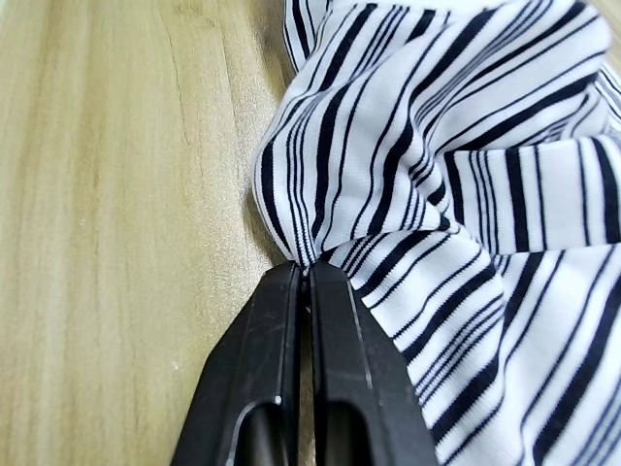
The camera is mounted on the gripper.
closest to lens, the point at (246, 162) or the point at (275, 286):
point at (275, 286)
the point at (447, 50) depth estimate (cm):
9.6
depth at the point at (598, 271) (cm):
9.3
the point at (102, 411) z-depth (cm):
8.2
the point at (275, 286) / the point at (479, 194) distance (cm):
8.1
